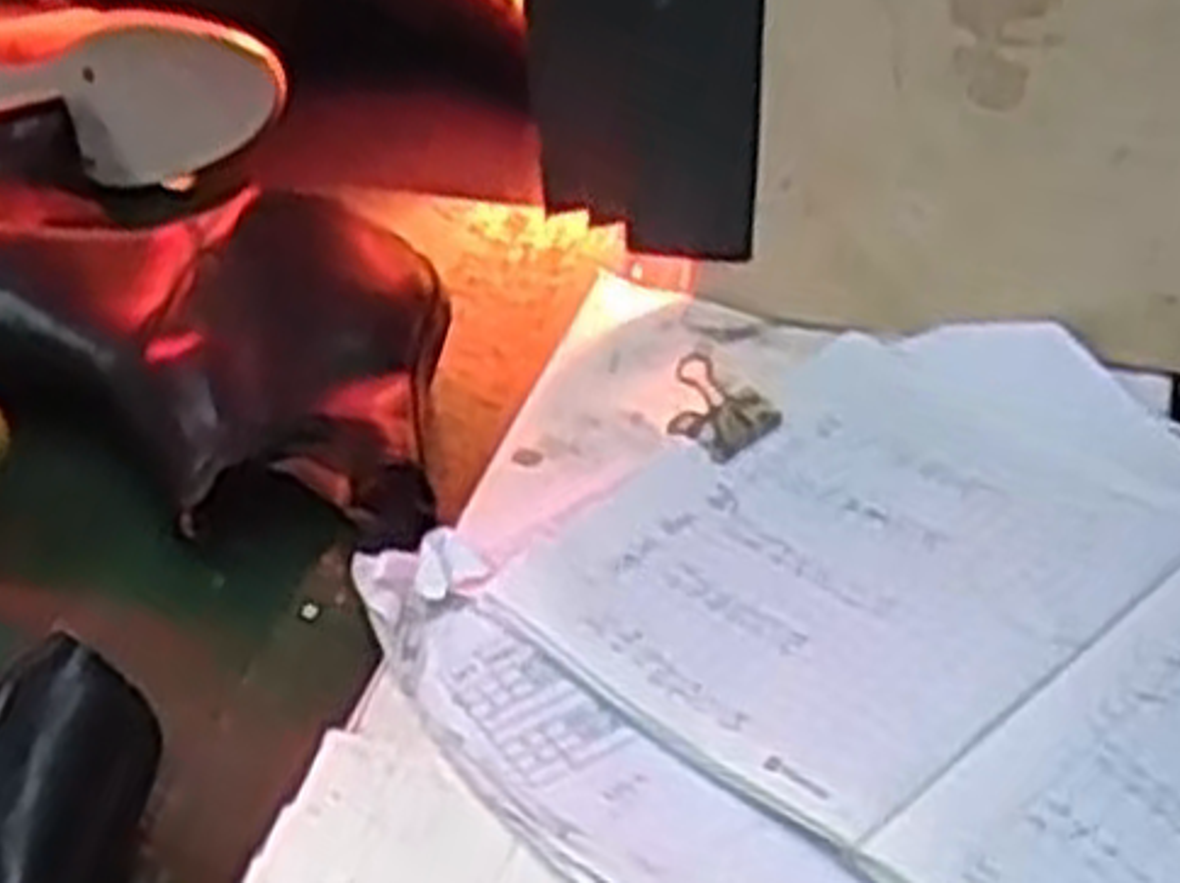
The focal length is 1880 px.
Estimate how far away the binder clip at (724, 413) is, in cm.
68.5
